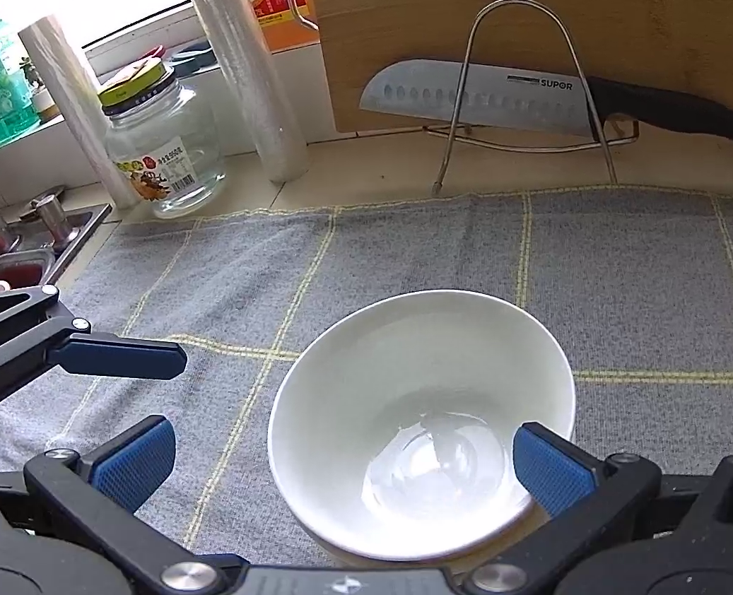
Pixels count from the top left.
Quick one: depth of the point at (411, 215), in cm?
40.2
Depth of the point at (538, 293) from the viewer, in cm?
31.6
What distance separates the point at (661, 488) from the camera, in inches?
3.0
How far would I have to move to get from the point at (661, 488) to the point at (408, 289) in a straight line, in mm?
273
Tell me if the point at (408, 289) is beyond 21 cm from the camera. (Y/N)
Y
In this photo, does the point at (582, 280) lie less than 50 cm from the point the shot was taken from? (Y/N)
Y
